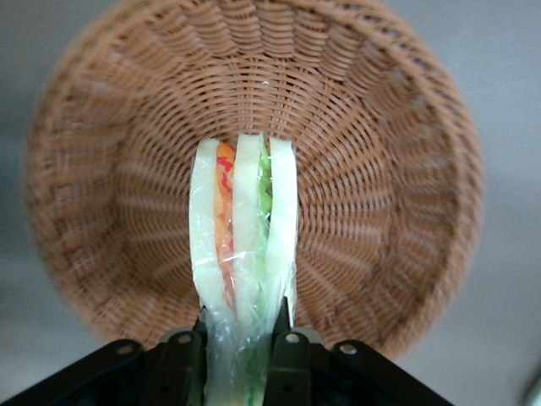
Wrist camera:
### Taking the sandwich at pixel (x=244, y=228) as the closer one, how much farther is the basket at pixel (x=381, y=169)?
9.2 cm.

### Given 8 cm, is the spot at pixel (x=303, y=15) nearer the camera than that?
no

### camera to the spot at pixel (x=431, y=381) distance pls
Roughly 32.2 cm.

### How far apart, point to point, are the sandwich at pixel (x=244, y=228) and the basket at pixel (x=381, y=169)?
I'd say 13.5 cm.

### For this image, determine the depth of the spot at pixel (x=132, y=129).
That's 23.8 cm.

### So which is further, the spot at pixel (x=421, y=388) or the spot at pixel (x=230, y=184)?
The spot at pixel (x=230, y=184) is more distant.

### Estimate how far the spot at pixel (x=303, y=15) lies from the spot at pixel (x=433, y=271) in the physical scene.
The distance is about 18.2 cm.

